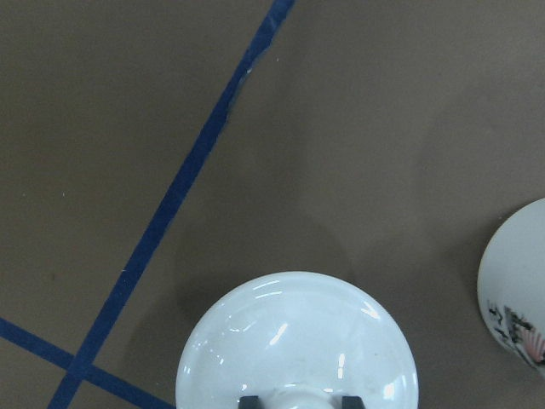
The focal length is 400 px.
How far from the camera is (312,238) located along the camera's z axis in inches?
8.78

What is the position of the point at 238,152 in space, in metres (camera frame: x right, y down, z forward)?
(-0.019, -0.029, 0.218)

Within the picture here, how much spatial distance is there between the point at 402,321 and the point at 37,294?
0.209 m

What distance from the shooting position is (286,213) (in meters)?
0.222

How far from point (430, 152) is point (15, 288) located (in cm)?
24.6

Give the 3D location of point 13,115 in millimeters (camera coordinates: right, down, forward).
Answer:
(-142, -50, 216)

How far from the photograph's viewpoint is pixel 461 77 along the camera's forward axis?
0.714ft

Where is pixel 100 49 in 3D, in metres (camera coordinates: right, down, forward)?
(-0.093, -0.085, 0.213)

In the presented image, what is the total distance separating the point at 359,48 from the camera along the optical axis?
8.48 inches

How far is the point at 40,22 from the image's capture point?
21.2cm

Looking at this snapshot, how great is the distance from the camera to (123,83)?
0.705ft

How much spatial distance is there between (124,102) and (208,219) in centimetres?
7.8

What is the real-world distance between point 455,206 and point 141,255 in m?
0.179

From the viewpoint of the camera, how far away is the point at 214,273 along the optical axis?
22.4 cm

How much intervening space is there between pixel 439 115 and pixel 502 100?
1.43 inches

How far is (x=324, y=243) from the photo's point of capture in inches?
8.80

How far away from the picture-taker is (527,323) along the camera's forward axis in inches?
7.15
